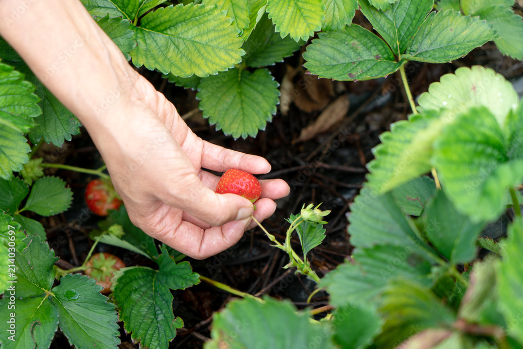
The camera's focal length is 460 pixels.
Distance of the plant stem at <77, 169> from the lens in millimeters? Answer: 377
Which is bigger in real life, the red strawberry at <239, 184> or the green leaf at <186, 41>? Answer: green leaf
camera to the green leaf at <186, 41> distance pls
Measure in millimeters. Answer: 320
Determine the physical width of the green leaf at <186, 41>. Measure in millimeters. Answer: 50
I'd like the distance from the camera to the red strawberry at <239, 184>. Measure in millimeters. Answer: 290
